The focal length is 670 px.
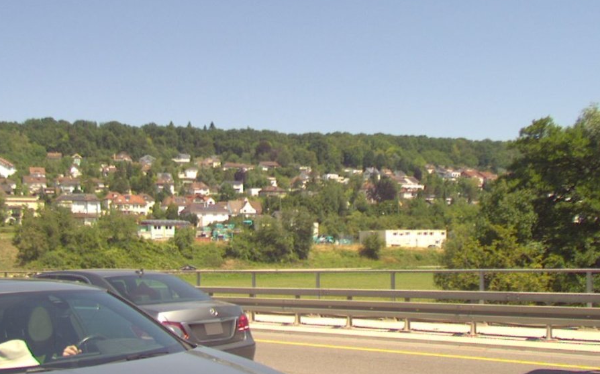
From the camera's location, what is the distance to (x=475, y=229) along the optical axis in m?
55.1

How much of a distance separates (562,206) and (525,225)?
3674 mm

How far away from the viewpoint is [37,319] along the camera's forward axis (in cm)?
473

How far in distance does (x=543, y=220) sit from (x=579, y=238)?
3384 millimetres

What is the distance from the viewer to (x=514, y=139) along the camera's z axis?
5438 centimetres

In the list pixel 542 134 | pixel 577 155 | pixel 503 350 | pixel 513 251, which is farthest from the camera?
pixel 542 134

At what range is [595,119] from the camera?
4985cm

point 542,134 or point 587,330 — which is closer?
point 587,330

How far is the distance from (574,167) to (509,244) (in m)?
10.5

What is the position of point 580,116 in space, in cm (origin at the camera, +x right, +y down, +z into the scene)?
(2013, -469, 5311)

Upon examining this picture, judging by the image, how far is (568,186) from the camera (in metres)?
48.7

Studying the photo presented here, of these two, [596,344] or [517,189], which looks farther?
[517,189]

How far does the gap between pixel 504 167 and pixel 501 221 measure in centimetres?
824

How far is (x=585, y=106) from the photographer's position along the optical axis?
52937 millimetres

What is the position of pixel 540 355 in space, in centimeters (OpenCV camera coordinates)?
(379, 265, 1109)

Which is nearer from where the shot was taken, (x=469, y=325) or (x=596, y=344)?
(x=596, y=344)

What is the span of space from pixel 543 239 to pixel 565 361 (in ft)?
134

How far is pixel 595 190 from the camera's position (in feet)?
158

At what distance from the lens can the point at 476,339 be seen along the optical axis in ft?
41.1

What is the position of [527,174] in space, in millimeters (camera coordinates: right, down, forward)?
(15671, -608, 49998)

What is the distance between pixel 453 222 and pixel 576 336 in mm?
35343

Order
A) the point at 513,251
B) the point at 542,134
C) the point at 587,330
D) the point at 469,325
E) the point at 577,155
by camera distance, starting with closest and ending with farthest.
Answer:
the point at 587,330
the point at 469,325
the point at 513,251
the point at 577,155
the point at 542,134

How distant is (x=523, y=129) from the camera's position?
52.0 m
